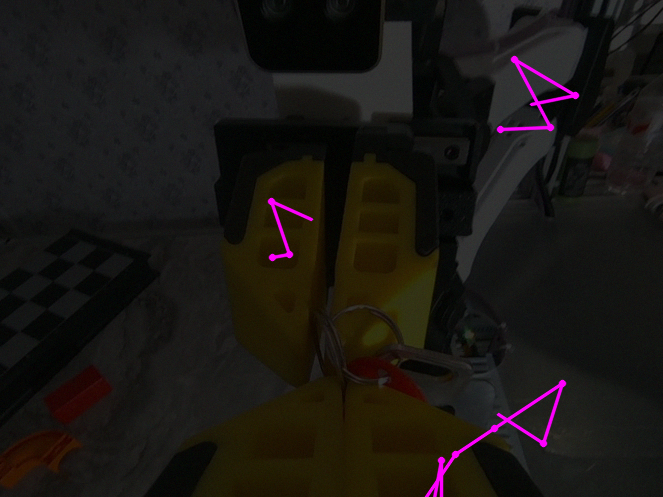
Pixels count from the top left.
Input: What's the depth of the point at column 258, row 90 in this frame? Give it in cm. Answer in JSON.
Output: {"answer_cm": 62.5}
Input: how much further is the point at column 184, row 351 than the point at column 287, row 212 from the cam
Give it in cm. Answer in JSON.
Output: {"answer_cm": 41.5}
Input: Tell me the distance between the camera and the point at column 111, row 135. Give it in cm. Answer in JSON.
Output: {"answer_cm": 67.5}
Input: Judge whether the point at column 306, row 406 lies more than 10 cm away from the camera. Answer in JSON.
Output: {"answer": false}
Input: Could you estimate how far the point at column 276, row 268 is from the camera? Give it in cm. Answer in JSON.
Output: {"answer_cm": 10.1}
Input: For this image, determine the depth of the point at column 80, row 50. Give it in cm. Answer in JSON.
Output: {"answer_cm": 58.6}
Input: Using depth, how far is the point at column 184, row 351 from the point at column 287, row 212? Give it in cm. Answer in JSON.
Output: {"answer_cm": 47.6}
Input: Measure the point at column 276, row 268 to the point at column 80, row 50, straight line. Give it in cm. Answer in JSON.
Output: {"answer_cm": 67.2}
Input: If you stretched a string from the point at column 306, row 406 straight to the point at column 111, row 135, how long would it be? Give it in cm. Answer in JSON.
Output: {"answer_cm": 73.9}
